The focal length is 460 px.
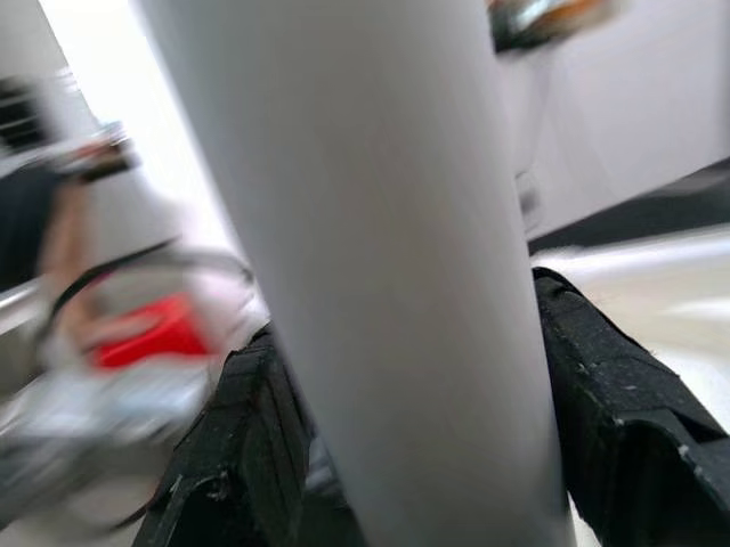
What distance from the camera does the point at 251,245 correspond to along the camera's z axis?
57mm

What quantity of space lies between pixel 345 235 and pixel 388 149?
0.010 m

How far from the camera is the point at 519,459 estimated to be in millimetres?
62

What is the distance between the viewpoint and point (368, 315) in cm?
5.4

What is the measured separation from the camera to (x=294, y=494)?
7.6cm

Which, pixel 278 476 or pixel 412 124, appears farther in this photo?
pixel 278 476

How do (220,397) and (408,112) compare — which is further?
(220,397)

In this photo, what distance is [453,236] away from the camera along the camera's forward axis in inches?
2.10

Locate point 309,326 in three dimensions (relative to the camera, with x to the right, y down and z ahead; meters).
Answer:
(-0.007, 0.007, 0.057)

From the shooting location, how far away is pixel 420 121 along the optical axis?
49 mm

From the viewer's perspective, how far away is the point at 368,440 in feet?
0.199

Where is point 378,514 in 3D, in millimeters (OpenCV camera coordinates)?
(2, 36, 66)

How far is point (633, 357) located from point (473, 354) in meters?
0.025

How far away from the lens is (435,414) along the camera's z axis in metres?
0.057

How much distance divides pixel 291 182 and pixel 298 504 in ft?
0.182

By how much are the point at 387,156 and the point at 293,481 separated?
0.055m

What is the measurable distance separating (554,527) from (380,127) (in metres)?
0.063

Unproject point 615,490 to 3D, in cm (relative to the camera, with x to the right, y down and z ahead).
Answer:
(3.2, 2.8, 5.9)

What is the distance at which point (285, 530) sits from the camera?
0.070 meters
